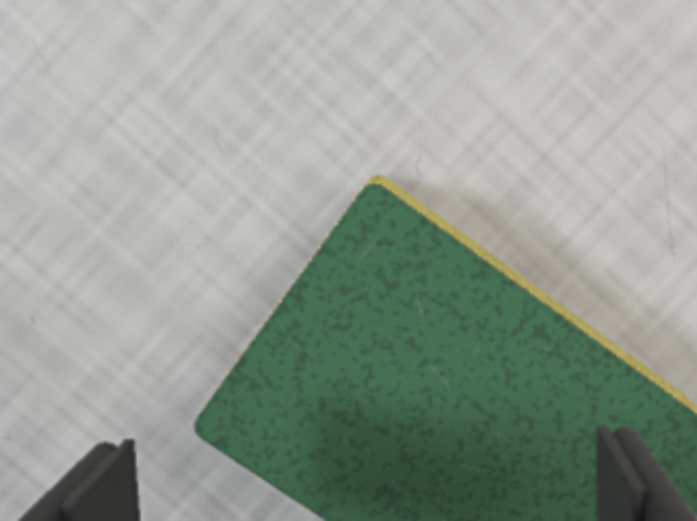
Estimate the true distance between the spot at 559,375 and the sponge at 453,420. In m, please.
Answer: 0.023m.
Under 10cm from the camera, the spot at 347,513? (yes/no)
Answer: No.
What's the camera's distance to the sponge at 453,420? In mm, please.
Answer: 181mm.
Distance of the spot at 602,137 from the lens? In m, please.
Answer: 0.207m.
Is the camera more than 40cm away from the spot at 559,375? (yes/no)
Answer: No.
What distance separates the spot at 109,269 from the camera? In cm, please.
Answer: 21.9cm.
